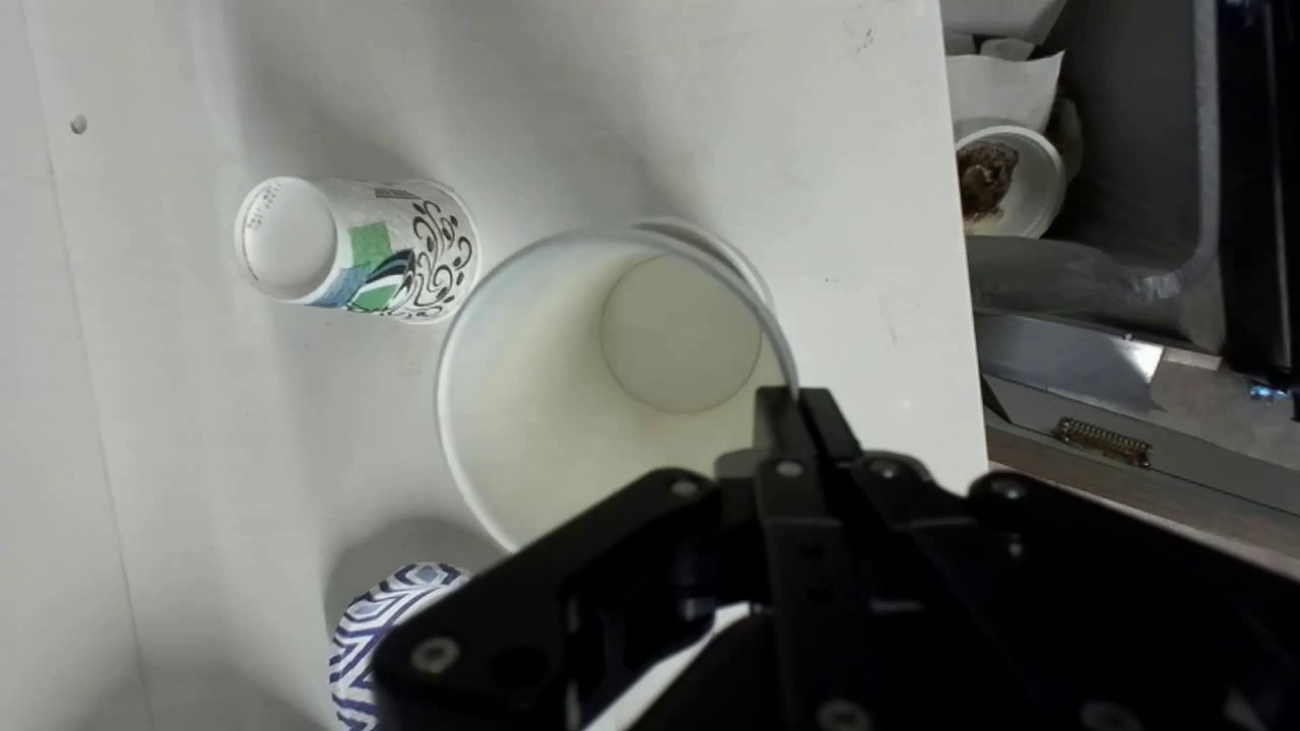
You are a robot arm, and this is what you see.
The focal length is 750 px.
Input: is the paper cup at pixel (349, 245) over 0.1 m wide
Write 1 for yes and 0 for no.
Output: 0
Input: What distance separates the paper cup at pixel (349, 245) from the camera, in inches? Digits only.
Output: 13.9
